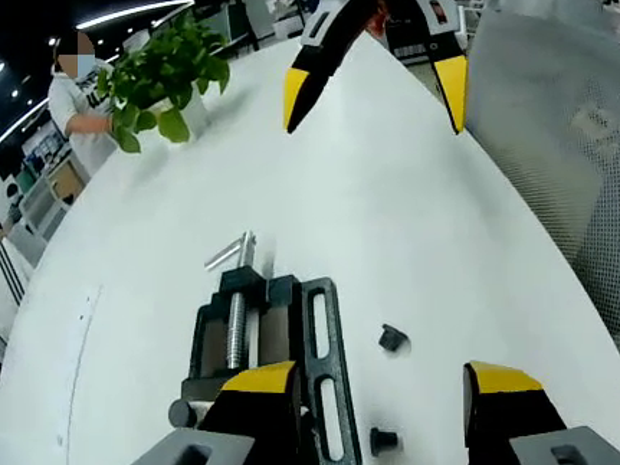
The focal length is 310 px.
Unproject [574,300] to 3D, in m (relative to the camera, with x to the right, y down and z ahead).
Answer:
(0.186, 0.050, 0.153)

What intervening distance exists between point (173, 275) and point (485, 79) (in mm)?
449

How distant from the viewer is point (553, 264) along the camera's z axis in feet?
0.587

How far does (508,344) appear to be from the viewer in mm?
158

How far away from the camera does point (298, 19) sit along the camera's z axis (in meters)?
3.916

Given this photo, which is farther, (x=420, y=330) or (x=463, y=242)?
(x=463, y=242)

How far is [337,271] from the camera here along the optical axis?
0.257 meters

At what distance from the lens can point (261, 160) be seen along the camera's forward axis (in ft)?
1.503

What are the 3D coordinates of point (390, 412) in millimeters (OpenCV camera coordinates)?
(45, 113, 162)

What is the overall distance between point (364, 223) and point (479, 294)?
0.127 metres

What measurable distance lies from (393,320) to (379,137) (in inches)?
10.50

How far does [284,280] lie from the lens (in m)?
0.241

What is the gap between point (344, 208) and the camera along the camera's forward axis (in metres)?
0.311

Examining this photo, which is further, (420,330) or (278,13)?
(278,13)

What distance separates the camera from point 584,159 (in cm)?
18.0

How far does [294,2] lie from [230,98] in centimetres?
420.3

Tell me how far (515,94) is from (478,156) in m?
0.087

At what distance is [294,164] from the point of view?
41.0 cm

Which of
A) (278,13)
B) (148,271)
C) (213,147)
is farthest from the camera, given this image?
(278,13)

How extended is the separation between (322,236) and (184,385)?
0.182m

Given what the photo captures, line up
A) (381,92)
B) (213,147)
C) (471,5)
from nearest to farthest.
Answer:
(381,92) < (213,147) < (471,5)

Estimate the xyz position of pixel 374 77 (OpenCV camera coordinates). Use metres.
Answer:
(0.124, -0.333, 0.580)

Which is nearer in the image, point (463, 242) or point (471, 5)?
point (463, 242)
